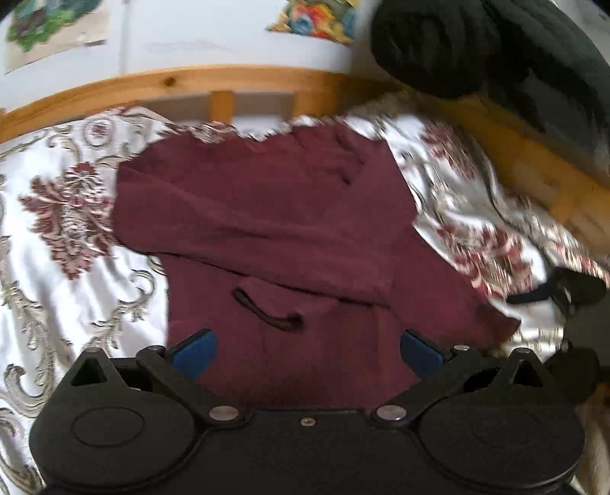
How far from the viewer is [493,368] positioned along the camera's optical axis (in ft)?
0.243

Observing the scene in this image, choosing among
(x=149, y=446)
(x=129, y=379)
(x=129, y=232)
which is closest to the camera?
(x=149, y=446)

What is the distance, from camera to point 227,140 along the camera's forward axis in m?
0.478

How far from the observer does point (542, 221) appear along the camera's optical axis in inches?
16.82

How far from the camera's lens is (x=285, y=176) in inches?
16.50

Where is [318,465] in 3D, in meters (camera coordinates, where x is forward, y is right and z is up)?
(0.044, 0.002, -0.039)

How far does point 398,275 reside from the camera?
1.090 feet

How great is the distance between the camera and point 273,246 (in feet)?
1.057

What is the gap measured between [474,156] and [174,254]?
0.632 m

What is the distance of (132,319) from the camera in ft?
0.781

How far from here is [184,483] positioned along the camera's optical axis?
3.6 centimetres

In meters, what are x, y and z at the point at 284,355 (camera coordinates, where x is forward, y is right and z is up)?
(0.240, -0.021, -0.082)

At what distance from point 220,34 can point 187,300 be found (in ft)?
1.853

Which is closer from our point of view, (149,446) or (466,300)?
(149,446)

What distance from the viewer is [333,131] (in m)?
0.528

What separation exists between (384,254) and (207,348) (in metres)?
0.272

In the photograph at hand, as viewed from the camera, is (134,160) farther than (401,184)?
No

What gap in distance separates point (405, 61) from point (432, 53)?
5.3 cm

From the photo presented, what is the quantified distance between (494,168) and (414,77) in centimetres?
31.1

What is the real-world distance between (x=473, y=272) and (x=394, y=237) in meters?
0.133

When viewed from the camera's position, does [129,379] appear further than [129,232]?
No

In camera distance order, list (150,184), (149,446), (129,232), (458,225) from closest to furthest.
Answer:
(149,446) < (129,232) < (150,184) < (458,225)

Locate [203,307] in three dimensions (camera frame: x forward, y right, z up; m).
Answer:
(0.262, -0.102, -0.044)
